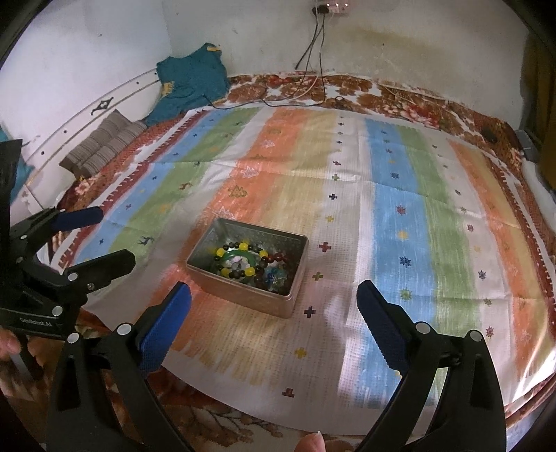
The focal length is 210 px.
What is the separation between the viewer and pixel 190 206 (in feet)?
1.351

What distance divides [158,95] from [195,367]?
1.317m

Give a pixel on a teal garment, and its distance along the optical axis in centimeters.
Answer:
[191,77], 85.2 centimeters

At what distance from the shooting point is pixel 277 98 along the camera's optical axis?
2.567 ft

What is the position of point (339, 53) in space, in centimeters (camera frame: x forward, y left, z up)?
(74.5, -29.9, 84.1)

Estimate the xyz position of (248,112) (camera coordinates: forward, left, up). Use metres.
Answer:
(0.708, 0.106, 0.425)

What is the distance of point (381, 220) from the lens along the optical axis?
0.359m

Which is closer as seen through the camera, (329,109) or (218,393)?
(218,393)

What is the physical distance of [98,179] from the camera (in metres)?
0.536

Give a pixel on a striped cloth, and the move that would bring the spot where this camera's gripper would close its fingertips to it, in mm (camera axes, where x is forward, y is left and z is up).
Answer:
[399,209], offset (242, -239, 72)

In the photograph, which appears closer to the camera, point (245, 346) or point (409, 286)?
point (245, 346)

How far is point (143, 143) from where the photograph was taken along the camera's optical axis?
0.671 metres

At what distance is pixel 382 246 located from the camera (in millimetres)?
326

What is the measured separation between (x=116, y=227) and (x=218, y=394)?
416 millimetres

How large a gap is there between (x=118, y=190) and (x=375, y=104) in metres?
0.968

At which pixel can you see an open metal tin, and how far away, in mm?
[205, 243], 292 mm

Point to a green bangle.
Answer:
[240,253]

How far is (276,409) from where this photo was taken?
16.7 centimetres

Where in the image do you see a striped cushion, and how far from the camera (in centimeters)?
(104, 139), 62.0 centimeters

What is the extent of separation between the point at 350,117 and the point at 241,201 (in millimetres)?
515

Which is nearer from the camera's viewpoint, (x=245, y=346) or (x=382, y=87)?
(x=245, y=346)

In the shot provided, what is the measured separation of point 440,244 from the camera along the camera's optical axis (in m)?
0.314
